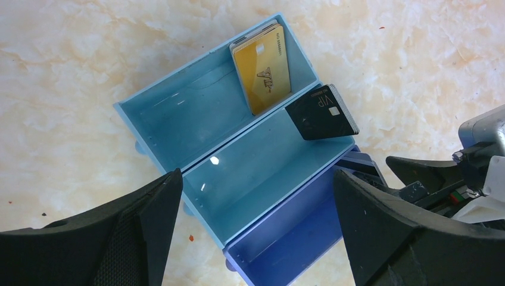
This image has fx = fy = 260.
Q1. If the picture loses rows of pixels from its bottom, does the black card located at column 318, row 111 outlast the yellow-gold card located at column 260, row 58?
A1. no

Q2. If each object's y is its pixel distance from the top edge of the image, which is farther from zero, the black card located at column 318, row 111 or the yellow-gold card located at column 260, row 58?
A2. the black card

